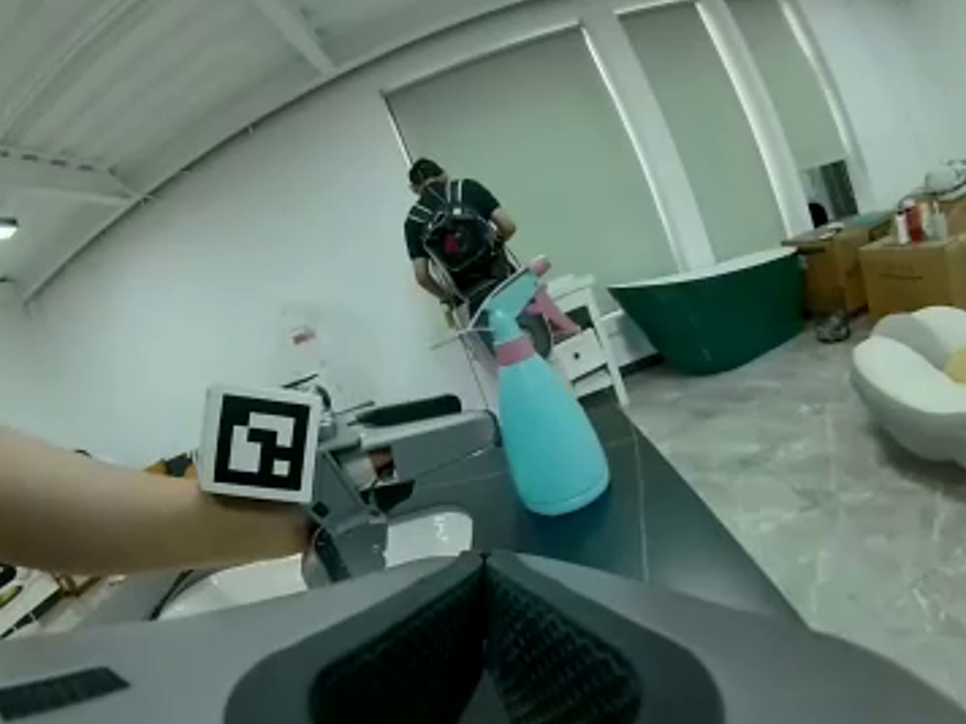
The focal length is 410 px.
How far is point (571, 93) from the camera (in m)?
2.682
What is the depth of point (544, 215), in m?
2.825
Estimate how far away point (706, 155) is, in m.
2.665
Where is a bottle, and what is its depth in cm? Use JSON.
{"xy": [549, 424], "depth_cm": 32.8}
